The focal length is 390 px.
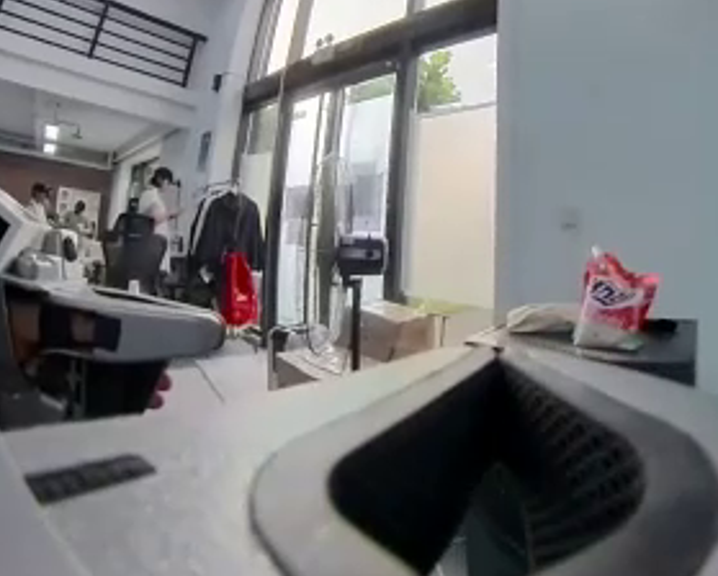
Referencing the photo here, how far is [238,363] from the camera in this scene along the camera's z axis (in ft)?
11.157

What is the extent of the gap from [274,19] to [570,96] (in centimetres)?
408.7

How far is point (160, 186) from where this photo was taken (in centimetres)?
409.6

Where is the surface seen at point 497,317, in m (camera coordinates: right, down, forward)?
(0.637, 0.161, 1.808)

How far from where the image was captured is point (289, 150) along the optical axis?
3.662 metres

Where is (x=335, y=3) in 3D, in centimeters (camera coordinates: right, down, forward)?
(-41.2, -265.9, 322.1)

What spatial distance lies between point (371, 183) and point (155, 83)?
366.6 cm

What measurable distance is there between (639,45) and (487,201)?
4.001 ft

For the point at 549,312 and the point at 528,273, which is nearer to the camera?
the point at 549,312

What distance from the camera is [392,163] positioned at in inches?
104.02

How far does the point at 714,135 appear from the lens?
96.1 cm

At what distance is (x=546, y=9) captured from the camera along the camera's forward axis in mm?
1396

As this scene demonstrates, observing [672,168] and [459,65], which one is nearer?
[672,168]

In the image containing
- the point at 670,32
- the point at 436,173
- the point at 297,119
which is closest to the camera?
the point at 670,32

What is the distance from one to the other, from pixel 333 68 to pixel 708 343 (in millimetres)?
3273

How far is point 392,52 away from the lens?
2553mm

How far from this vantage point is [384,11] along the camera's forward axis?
2.689 m

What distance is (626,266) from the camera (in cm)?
132.6

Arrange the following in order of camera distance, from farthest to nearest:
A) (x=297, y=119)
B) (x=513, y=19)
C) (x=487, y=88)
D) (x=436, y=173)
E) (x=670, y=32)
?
(x=297, y=119) > (x=436, y=173) > (x=487, y=88) > (x=513, y=19) > (x=670, y=32)

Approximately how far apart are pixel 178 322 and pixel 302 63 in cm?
377.9

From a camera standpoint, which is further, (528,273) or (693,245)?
(528,273)

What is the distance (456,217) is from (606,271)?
1.483 m

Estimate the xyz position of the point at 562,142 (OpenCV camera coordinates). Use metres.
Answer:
(0.872, -0.616, 1.457)
